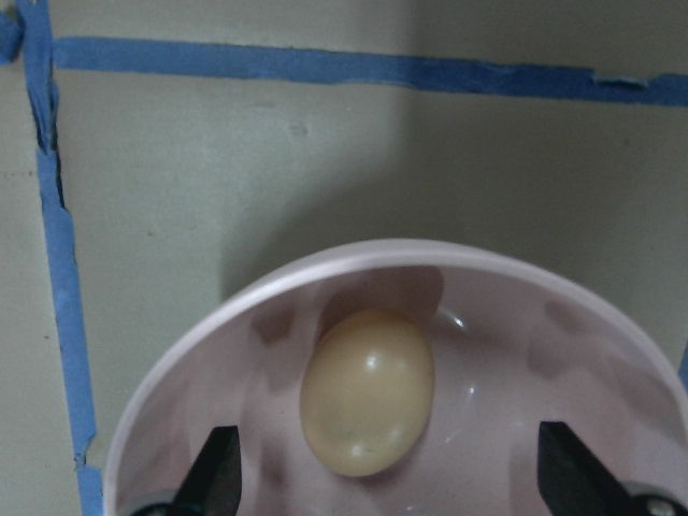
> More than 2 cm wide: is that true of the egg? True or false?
true
